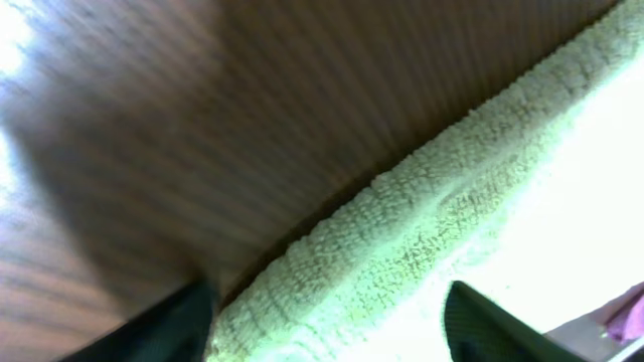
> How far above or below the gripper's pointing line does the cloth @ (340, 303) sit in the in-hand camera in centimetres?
0.9 down
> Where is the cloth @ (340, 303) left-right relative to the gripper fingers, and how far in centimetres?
0.6 right
